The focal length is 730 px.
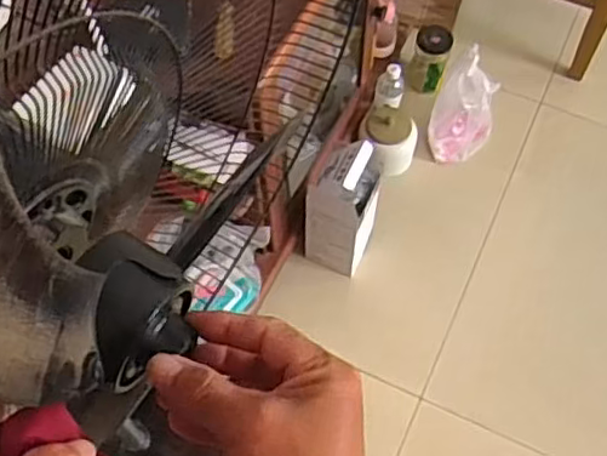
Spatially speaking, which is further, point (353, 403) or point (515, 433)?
point (515, 433)

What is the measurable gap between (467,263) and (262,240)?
475mm

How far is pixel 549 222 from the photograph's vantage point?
164.5cm

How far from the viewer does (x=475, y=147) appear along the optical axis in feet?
5.573

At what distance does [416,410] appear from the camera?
4.670ft

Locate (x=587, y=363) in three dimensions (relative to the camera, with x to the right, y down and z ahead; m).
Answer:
(0.592, 0.282, 1.520)

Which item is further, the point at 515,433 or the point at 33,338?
the point at 515,433

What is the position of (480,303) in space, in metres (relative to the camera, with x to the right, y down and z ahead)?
(0.374, 0.160, 1.542)

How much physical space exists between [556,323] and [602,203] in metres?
0.334

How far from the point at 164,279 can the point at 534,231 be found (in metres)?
1.390

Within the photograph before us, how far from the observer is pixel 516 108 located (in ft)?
5.696

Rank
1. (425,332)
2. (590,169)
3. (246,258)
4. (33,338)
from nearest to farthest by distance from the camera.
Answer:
(33,338) < (246,258) < (425,332) < (590,169)

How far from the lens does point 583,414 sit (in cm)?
145.8

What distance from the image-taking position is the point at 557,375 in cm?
150.5

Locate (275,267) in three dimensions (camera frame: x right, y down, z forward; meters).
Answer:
(-0.057, 0.080, 1.498)

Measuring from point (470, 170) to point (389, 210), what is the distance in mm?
206

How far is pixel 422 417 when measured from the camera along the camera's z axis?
4.625 feet

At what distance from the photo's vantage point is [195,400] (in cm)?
34.9

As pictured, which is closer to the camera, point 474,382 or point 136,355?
point 136,355

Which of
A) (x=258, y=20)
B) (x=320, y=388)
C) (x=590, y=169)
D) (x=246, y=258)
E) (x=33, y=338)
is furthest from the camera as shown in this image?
(x=590, y=169)

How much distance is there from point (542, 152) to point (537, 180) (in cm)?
7.7

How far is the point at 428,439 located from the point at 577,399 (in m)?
0.330

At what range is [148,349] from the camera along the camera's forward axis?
362 mm
